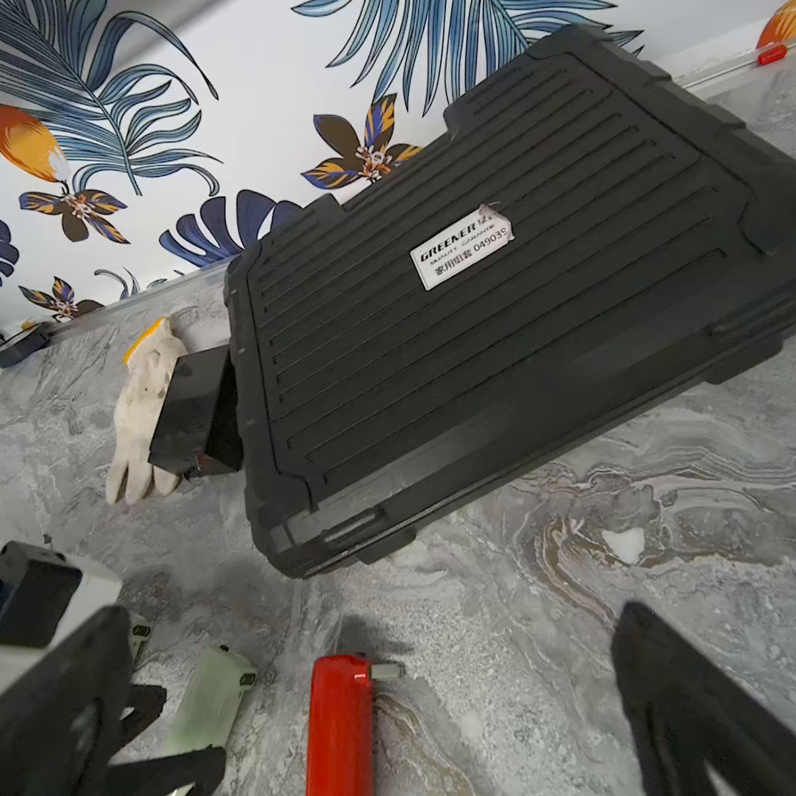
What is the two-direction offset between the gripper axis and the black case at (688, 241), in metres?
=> 0.163 m right, then 0.021 m up
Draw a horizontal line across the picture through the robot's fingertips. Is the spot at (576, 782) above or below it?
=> below
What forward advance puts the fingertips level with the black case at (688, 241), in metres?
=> 0.195 m
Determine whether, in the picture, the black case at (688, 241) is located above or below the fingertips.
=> above
